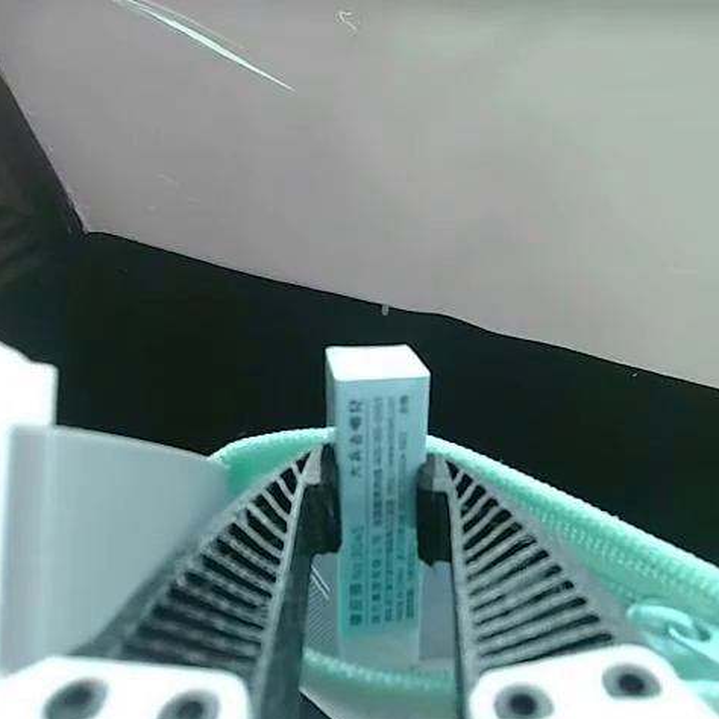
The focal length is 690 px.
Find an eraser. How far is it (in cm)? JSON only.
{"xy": [375, 396], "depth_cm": 12.8}
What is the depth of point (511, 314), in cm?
46.2
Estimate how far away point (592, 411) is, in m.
0.420
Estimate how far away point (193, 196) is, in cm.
54.6
